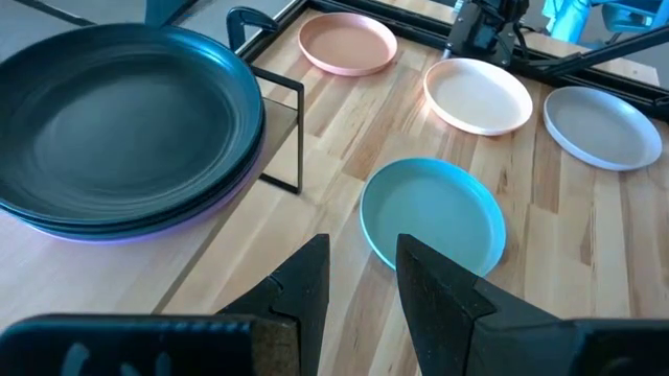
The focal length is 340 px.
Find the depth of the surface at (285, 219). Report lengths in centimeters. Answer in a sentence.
The distance between the lens and the surface at (285, 219) is 43.1 centimeters.
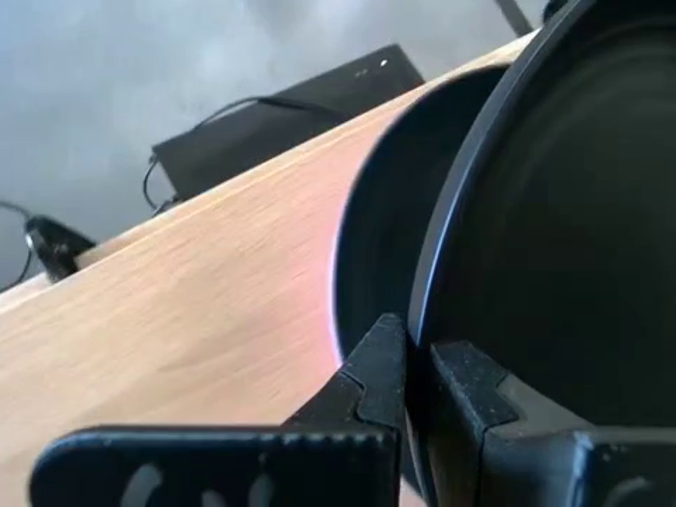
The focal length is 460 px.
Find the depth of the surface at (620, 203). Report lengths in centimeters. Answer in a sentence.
The distance between the lens and the surface at (620, 203) is 12.6 centimeters.
